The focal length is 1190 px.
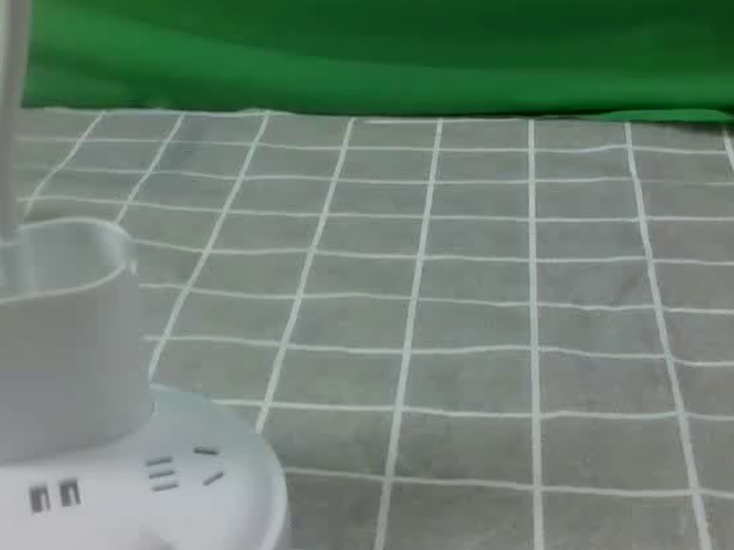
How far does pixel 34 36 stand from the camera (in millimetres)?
687

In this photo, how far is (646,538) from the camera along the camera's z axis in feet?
1.193

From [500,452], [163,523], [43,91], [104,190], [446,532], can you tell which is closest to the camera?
[163,523]

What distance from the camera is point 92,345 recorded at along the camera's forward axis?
33.9cm

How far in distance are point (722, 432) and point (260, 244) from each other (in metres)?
0.224

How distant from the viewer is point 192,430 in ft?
1.192

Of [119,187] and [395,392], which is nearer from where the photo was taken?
[395,392]

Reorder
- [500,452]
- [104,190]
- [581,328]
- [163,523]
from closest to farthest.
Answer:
[163,523] → [500,452] → [581,328] → [104,190]

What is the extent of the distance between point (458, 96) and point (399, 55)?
39 millimetres

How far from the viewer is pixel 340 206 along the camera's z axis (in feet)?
1.873

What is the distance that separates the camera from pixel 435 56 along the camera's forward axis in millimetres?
663

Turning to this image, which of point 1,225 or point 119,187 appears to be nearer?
point 1,225

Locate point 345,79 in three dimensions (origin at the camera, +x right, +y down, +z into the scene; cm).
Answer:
(-1.2, -10.8, 67.0)

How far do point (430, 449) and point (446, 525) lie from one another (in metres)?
0.038

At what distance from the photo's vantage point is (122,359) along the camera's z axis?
349mm

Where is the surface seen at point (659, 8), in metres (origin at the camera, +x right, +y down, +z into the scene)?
(0.150, -0.136, 0.633)

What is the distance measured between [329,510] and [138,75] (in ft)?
1.253

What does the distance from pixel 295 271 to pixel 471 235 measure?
0.083m

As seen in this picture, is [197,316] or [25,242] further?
[197,316]

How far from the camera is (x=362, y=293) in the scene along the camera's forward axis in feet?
1.628

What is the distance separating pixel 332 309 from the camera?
48.6cm

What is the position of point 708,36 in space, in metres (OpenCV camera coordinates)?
(0.176, -0.123, 0.637)

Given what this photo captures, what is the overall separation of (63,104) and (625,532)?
457mm
